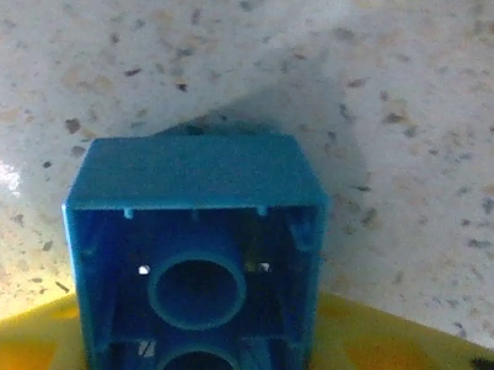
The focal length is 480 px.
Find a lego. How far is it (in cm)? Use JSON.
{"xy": [194, 231], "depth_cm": 6.8}
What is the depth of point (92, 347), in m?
0.066
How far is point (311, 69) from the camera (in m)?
0.075
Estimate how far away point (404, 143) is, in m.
0.080
